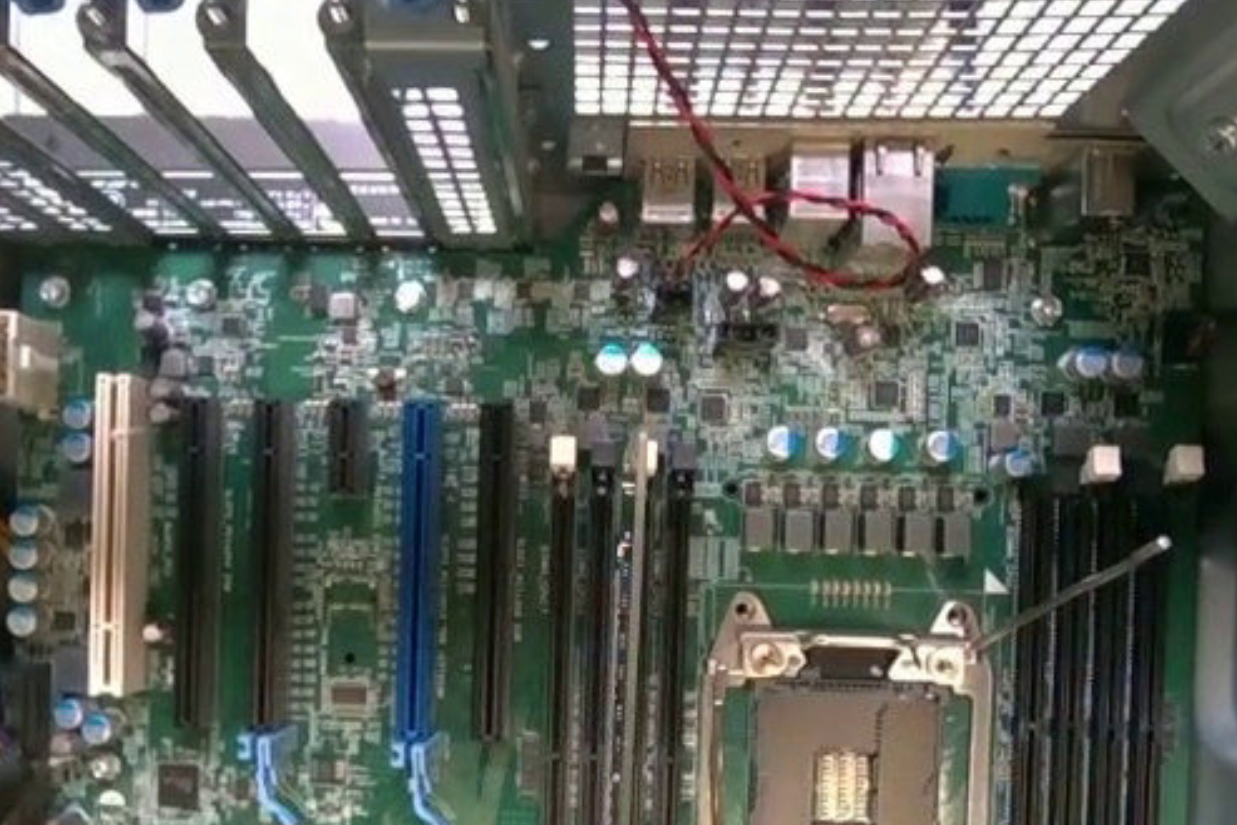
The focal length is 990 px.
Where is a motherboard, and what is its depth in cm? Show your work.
Location: (462, 593)
Endpoints: (14, 605), (1188, 643)
Span in the image = √((1188 - 14)² + (643 - 605)²) = 1175 px
True span ≈ 32.0 cm
Depth = focal length × true span / span in the image = 990 × 32.0 / 1175 = 27.0 cm
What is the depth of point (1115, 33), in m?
0.187
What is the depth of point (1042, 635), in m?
0.259
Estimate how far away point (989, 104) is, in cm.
21.8
